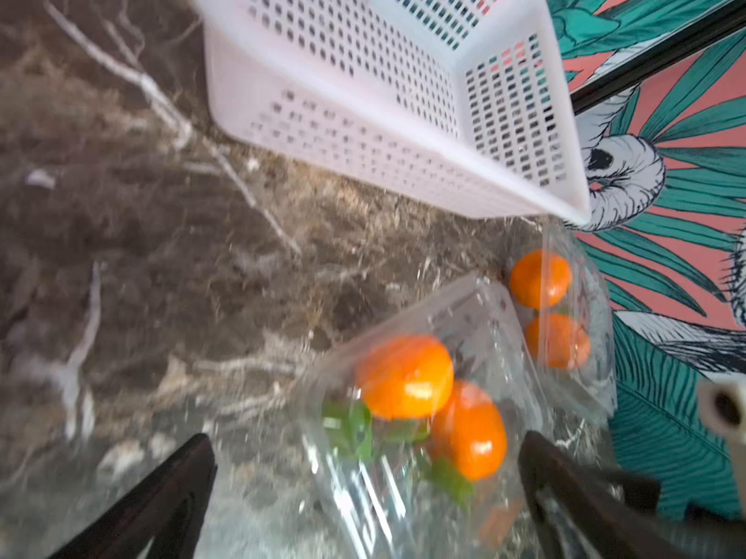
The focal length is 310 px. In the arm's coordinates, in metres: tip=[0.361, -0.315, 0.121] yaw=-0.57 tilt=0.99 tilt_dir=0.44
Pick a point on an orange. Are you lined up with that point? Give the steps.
Orange: pixel (404, 375)
Where the gripper would land, going straight down: (244, 419)
Gap right in the picture ≈ 0.073 m
Gap up in the picture ≈ 0.022 m
Picture right, in the arm's axes = (cos(yaw), sin(yaw)) = (cos(-0.57), sin(-0.57)) = (0.842, -0.540)
Picture up, in the arm's axes = (-sin(yaw), cos(yaw)) = (0.540, 0.842)
Move = gap right * picture right + gap up * picture up = 0.073 * (0.842, -0.540) + 0.022 * (0.540, 0.842) = (0.073, -0.021) m
Target = tip + move = (0.361, -0.315) + (0.073, -0.021) = (0.434, -0.336) m
Distance to move = sqrt(0.073^2 + (-0.021)^2) = 0.076 m
Lined up (within 0.02 m)? 0.076 >= 0.02, so no
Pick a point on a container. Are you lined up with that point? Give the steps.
Container: pixel (413, 501)
Where the gripper would land, going straight down: (244, 419)
Gap right in the picture ≈ 0.129 m
Gap up in the picture ≈ -0.059 m
Picture right, in the arm's axes = (cos(yaw), sin(yaw)) = (cos(-0.57), sin(-0.57)) = (0.842, -0.540)
Picture up, in the arm's axes = (-sin(yaw), cos(yaw)) = (0.540, 0.842)
Move = gap right * picture right + gap up * picture up = 0.129 * (0.842, -0.540) + (-0.059) * (0.540, 0.842) = (0.077, -0.119) m
Target = tip + move = (0.361, -0.315) + (0.077, -0.119) = (0.438, -0.434) m
Distance to move = sqrt(0.077^2 + (-0.119)^2) = 0.142 m
Lined up (within 0.02 m)? 0.142 >= 0.02, so no
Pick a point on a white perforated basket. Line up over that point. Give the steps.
White perforated basket: pixel (416, 96)
Where the gripper would land, going straight down: (244, 419)
Gap right in the picture ≈ 0.137 m
Gap up in the picture ≈ 0.281 m
Picture right, in the arm's axes = (cos(yaw), sin(yaw)) = (cos(-0.57), sin(-0.57)) = (0.842, -0.540)
Picture up, in the arm's axes = (-sin(yaw), cos(yaw)) = (0.540, 0.842)
Move = gap right * picture right + gap up * picture up = 0.137 * (0.842, -0.540) + 0.281 * (0.540, 0.842) = (0.267, 0.163) m
Target = tip + move = (0.361, -0.315) + (0.267, 0.163) = (0.628, -0.152) m
Distance to move = sqrt(0.267^2 + 0.163^2) = 0.313 m
Lined up before the move (within 0.02 m)? 0.313 >= 0.02, so no
